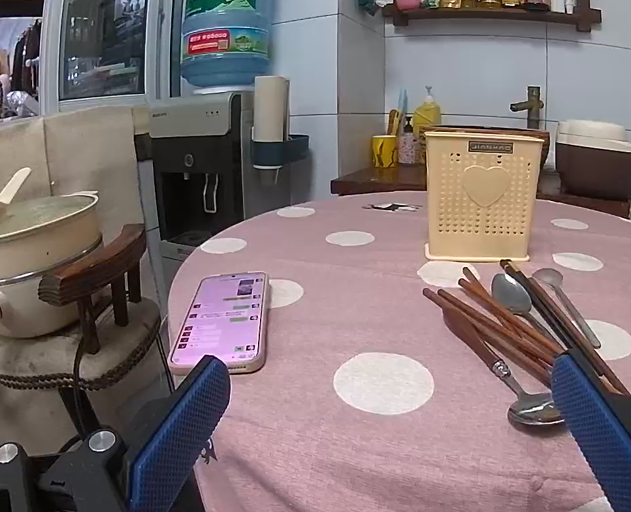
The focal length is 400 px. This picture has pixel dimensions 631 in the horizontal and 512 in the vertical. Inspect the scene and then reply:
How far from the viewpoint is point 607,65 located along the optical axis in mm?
974

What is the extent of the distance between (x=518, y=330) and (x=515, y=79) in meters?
1.20

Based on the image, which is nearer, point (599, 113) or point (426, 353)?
point (426, 353)

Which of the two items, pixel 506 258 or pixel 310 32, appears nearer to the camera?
pixel 506 258

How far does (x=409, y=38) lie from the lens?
1.28 metres

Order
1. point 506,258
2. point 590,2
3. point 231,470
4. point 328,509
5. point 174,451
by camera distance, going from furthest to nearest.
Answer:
point 590,2 > point 506,258 > point 231,470 > point 328,509 > point 174,451

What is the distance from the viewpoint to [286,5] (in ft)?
3.44

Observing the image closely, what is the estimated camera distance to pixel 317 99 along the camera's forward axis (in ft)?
3.62

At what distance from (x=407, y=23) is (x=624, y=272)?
124.3 cm

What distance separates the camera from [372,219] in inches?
26.26

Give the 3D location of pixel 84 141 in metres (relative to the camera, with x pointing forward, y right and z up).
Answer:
(0.899, -0.622, 0.286)

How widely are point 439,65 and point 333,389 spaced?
1332 mm

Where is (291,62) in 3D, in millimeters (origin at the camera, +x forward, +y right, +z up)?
(1104, -92, 575)

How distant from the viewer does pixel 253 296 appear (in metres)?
0.38

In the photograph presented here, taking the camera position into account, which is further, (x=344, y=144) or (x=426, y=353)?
(x=344, y=144)

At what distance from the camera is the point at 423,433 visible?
0.21 m

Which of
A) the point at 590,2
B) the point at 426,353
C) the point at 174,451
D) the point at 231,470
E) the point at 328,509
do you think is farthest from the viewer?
the point at 590,2

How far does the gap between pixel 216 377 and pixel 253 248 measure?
0.46m

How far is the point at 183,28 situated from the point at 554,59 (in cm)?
119.5

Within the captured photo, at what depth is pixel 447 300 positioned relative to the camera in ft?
1.21

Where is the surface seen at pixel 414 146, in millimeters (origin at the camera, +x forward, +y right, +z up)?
(1265, 322, 364)

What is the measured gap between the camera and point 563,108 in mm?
1107

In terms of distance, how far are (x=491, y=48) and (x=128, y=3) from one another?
48.56 inches
